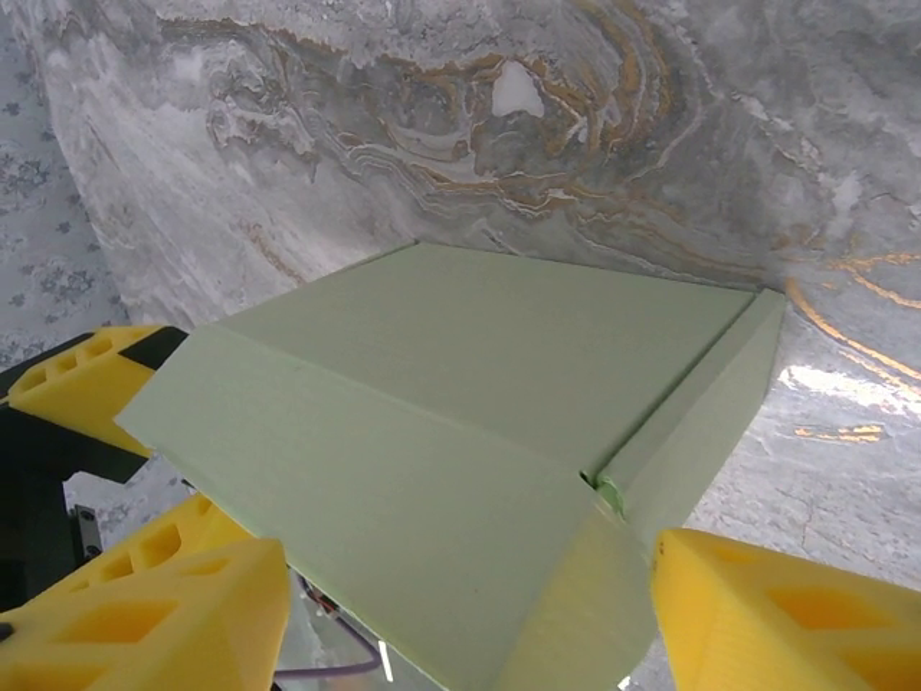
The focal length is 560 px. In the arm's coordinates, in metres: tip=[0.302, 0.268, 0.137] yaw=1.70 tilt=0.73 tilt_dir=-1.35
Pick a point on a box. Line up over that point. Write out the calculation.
Box: pixel (461, 461)
Spot straight below the gripper: (479, 549)
Offset right in the picture ≈ -0.016 m
Offset up in the picture ≈ 0.002 m
Picture right, in the arm's axes = (cos(yaw), sin(yaw)) = (cos(1.70), sin(1.70)) = (-0.129, 0.992)
Picture up, in the arm's axes = (-sin(yaw), cos(yaw)) = (-0.992, -0.129)
Move = offset right × picture right + offset up × picture up = -0.016 × (-0.129, 0.992) + 0.002 × (-0.992, -0.129) = (0.000, -0.016) m
New position = tip + move = (0.302, 0.268) + (0.000, -0.016) = (0.302, 0.252) m
Length of the move = √(0.000² + (-0.016)²) = 0.016 m
Lined up before moving (within 0.02 m)? 0.016 < 0.02, so yes
